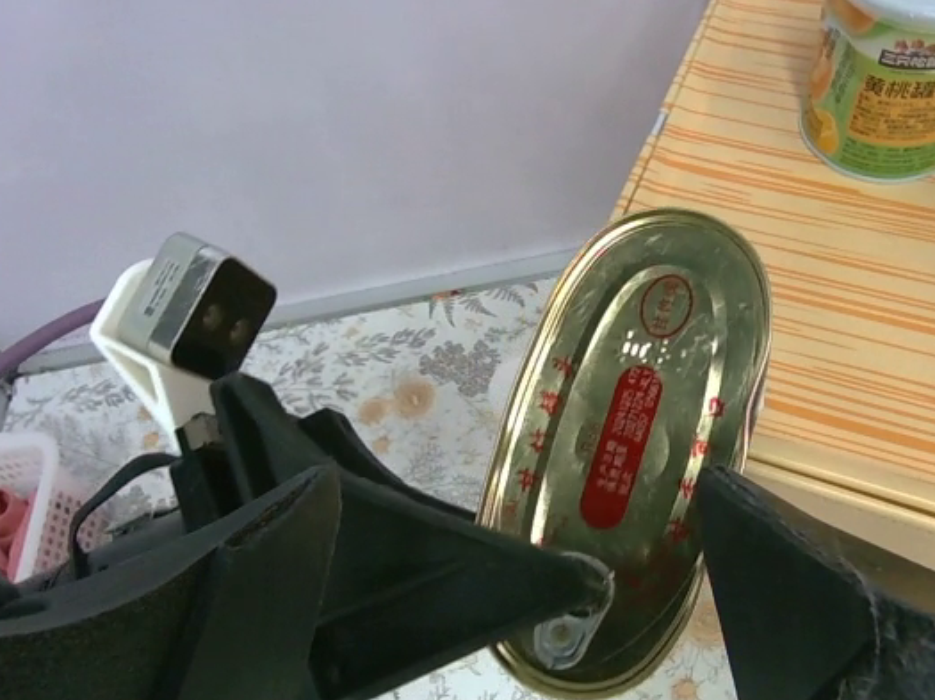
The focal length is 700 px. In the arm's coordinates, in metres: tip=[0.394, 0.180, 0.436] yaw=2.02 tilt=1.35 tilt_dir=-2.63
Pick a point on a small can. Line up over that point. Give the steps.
Small can: at (919, 38)
Going straight down, the gripper lands at: (572, 553)
Offset right in the image: about 0.130 m
Offset up in the image: about 0.167 m
Image right, in the arm's axes = (cos(yaw), sin(yaw)) = (cos(2.02), sin(2.02)) = (-0.434, 0.901)
Image up, in the arm's axes = (-sin(yaw), cos(yaw)) = (-0.901, -0.434)
Move = offset right * image right + offset up * image up = 0.130 * (-0.434, 0.901) + 0.167 * (-0.901, -0.434) = (-0.207, 0.045) m
New position = tip + move = (0.394, 0.180) + (-0.207, 0.045) = (0.187, 0.225) m
Length of the move = sqrt((-0.207)^2 + 0.045^2) = 0.212 m
Lined up to begin with (within 0.02 m)? 0.212 >= 0.02, so no
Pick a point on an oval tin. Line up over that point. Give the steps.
Oval tin: at (640, 389)
Going straight down, the gripper lands at: (572, 553)
Offset right in the image: about 0.024 m
Offset up in the image: about 0.047 m
Image right, in the arm's axes = (cos(yaw), sin(yaw)) = (cos(2.02), sin(2.02)) = (-0.434, 0.901)
Image up, in the arm's axes = (-sin(yaw), cos(yaw)) = (-0.901, -0.434)
Move = offset right * image right + offset up * image up = 0.024 * (-0.434, 0.901) + 0.047 * (-0.901, -0.434) = (-0.053, 0.001) m
New position = tip + move = (0.394, 0.180) + (-0.053, 0.001) = (0.341, 0.181) m
Length of the move = sqrt((-0.053)^2 + 0.001^2) = 0.053 m
Lined up to begin with (within 0.02 m)? 0.053 >= 0.02, so no
